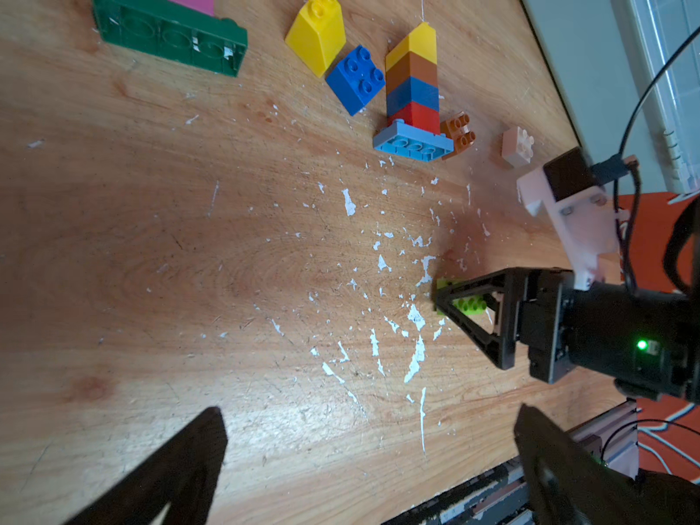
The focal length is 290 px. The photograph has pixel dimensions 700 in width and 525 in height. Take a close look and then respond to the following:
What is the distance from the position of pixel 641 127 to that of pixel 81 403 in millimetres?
621

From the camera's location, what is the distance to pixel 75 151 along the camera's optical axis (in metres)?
0.148

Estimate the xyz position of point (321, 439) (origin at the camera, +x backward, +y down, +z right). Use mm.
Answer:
(-208, 114, -19)

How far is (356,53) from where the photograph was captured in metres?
0.212

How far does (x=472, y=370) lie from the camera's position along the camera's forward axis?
0.296 metres

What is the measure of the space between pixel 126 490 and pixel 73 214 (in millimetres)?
132

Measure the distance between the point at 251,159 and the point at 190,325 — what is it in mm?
100

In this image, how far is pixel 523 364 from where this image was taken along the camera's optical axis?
34.7cm

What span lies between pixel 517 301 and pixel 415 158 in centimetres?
14.3

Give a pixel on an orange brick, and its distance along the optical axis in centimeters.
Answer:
(458, 134), 27.2 centimeters

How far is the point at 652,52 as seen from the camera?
318 millimetres

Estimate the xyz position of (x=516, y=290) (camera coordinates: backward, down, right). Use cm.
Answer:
(-21.2, 1.9, 12.4)

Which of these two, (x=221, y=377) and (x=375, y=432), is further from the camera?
(x=375, y=432)

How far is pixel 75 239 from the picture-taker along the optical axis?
0.483 feet

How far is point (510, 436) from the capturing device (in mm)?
326

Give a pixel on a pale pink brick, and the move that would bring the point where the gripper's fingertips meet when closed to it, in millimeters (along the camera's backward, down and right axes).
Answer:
[517, 145], offset (-231, -176, 189)

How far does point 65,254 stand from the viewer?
14.6 centimetres

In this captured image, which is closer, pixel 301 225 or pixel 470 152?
pixel 301 225

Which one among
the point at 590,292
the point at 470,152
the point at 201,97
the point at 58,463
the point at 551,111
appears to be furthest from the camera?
the point at 551,111
